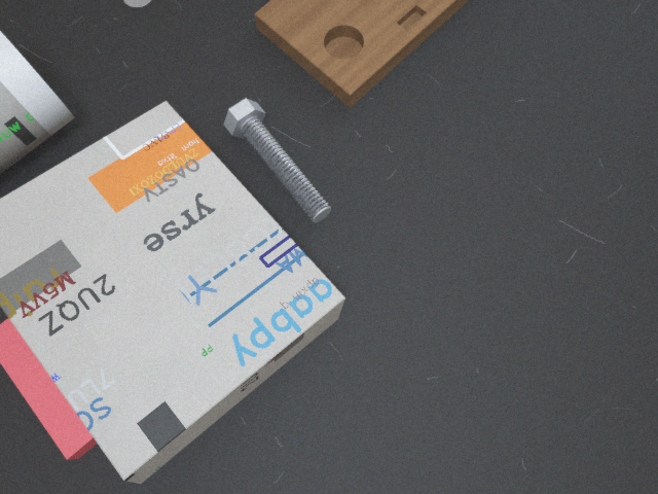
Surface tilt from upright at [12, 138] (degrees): 8
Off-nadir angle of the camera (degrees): 18
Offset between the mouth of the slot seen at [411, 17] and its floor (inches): 0.2
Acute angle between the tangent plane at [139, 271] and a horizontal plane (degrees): 9
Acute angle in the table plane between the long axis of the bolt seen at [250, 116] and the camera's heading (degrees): 33
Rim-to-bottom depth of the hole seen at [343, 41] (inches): 0.4
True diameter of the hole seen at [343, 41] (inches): 0.9
